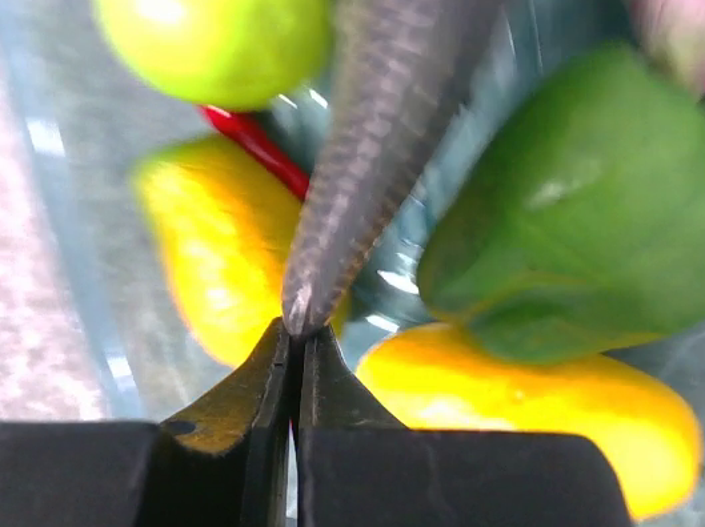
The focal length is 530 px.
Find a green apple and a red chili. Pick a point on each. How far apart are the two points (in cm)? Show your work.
Green apple: pixel (224, 28), depth ~ 14.4 cm
Red chili: pixel (239, 128), depth ~ 21.9 cm
Offset across the image ~ 1.1 cm
Depth offset = 21.9 - 14.4 = 7.5 cm
Total distance = sqrt(offset across the image**2 + depth offset**2) = sqrt(1.1**2 + 7.5**2) = 7.6 cm
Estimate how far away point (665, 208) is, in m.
0.12
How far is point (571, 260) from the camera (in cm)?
12.9
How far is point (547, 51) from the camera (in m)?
0.18
